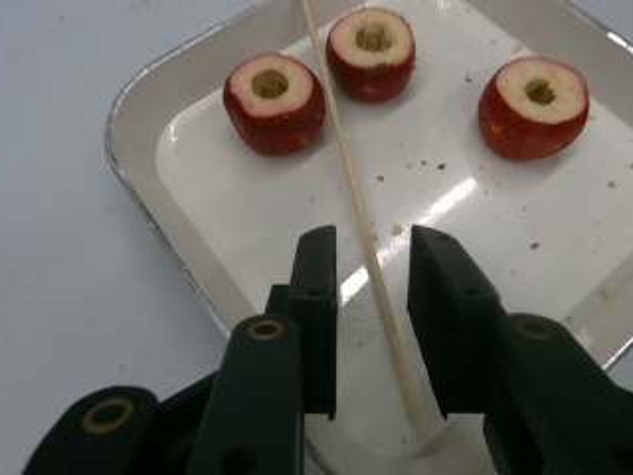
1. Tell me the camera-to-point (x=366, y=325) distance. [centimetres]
Close to 11.9 cm.
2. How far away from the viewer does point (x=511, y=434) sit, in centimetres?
The depth is 6.2 cm.
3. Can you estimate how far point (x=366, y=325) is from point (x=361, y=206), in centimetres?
About 3.6 cm apart.
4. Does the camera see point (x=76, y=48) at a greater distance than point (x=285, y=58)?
yep
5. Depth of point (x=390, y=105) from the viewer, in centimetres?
14.7 cm.
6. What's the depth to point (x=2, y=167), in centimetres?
Roughly 14.9 cm from the viewpoint.
